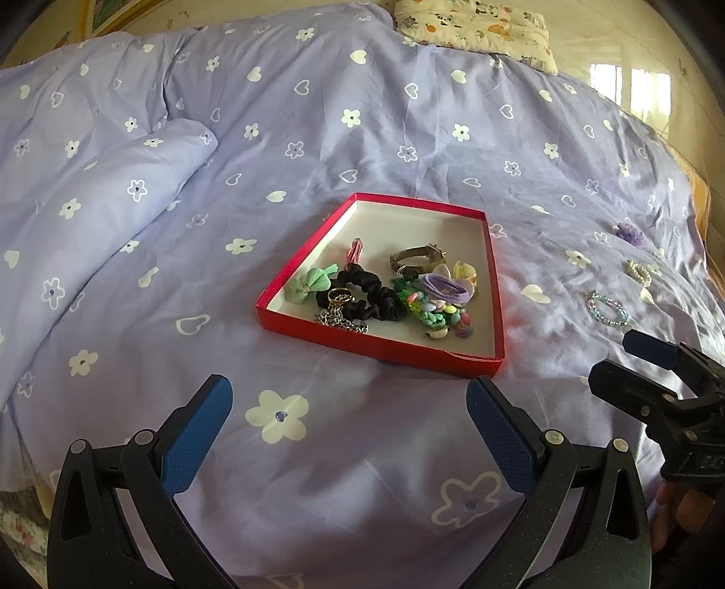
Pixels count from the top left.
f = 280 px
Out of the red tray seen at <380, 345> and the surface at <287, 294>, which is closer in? The red tray seen at <380, 345>.
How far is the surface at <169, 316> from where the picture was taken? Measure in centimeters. About 25.4 cm.
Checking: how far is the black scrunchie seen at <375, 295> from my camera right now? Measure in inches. About 10.4 in.
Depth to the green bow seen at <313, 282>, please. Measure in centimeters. About 26.1 cm.
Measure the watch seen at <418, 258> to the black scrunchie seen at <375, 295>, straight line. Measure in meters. About 0.104 m.
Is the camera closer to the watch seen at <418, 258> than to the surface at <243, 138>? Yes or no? Yes.
